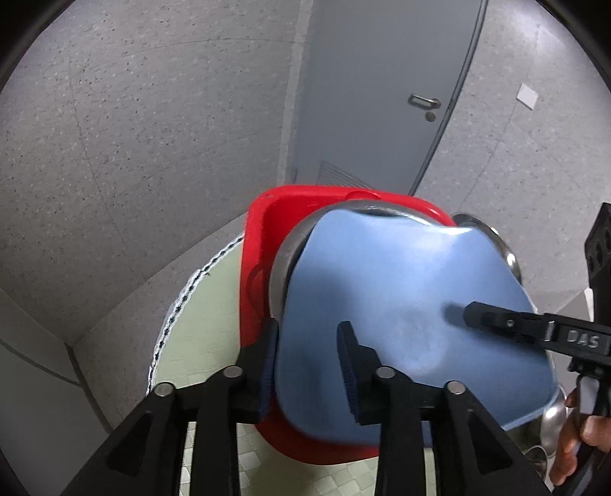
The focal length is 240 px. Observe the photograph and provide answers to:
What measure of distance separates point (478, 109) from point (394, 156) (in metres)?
0.540

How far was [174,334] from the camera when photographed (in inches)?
8.96

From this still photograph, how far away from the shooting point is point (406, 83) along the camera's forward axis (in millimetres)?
807

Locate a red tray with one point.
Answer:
(259, 237)

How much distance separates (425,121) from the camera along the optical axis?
0.871 meters

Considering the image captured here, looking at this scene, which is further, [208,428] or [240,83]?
[240,83]

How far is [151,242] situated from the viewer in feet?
3.759

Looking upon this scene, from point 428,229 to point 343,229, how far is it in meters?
0.087

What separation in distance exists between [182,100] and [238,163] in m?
0.581

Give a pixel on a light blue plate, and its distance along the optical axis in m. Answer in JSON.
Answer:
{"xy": [401, 305], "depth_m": 0.164}

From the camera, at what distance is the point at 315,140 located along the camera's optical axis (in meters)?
1.375

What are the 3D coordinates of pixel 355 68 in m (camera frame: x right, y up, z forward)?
(0.269, 1.023, 0.911)

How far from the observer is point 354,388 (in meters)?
0.076

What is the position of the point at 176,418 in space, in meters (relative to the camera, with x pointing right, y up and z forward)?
(-0.041, -0.050, 0.056)

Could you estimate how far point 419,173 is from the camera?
41.86 inches

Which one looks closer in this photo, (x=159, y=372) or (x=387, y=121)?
(x=159, y=372)

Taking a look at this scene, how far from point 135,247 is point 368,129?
1.422 m

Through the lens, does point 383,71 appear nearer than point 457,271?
No

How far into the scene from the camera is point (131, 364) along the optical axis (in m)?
0.957
